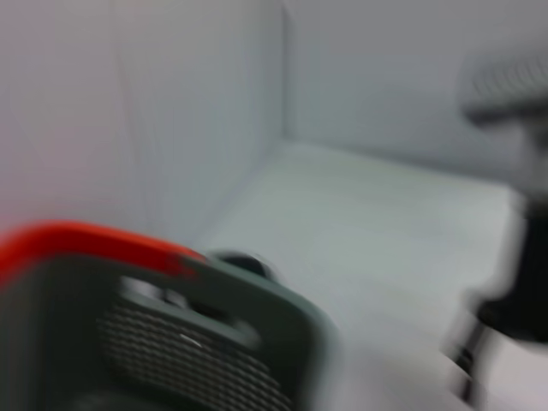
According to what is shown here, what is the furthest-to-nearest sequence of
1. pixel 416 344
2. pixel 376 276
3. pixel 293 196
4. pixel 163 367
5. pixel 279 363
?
pixel 293 196
pixel 376 276
pixel 416 344
pixel 163 367
pixel 279 363

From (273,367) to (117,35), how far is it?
0.309 metres

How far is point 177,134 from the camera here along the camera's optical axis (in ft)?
1.894

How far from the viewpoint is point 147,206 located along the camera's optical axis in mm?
558

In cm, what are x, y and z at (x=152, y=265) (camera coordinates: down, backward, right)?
(4.2, -39.2, -8.7)

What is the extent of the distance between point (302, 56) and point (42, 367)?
594 millimetres

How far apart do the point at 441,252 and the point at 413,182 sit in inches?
6.46

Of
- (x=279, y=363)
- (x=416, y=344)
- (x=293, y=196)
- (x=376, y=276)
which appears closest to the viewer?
(x=279, y=363)

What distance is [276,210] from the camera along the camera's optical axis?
75.2cm

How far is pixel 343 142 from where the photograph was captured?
0.886 metres

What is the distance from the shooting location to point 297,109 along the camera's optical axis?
883mm

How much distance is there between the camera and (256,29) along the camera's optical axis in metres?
0.697

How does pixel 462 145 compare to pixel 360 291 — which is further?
pixel 462 145

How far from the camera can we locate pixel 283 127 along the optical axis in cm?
86.3

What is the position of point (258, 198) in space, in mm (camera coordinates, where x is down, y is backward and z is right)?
(-16, -774, -15)

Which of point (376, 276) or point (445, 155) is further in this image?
point (445, 155)

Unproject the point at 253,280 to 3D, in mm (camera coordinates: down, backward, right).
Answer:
(50, -361, -10)

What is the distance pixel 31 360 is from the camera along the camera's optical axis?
42.2 cm

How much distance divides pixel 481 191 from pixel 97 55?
1.960ft

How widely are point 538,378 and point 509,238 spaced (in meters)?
0.229

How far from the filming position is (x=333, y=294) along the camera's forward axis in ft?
2.022

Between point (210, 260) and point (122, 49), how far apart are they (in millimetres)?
219

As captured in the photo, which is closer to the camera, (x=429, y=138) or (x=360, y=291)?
(x=360, y=291)
